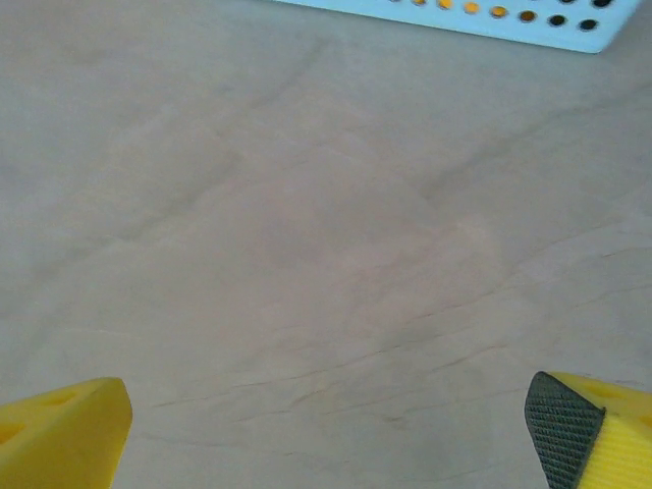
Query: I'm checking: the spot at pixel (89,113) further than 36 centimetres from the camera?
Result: No
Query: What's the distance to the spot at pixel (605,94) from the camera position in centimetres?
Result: 21.5
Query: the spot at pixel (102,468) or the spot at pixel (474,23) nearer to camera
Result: spot at pixel (102,468)
